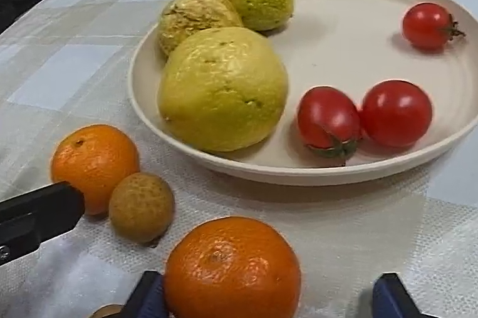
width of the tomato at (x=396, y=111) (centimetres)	3
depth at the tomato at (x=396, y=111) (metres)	0.16
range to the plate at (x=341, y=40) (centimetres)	24
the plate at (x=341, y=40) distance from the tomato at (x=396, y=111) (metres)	0.11
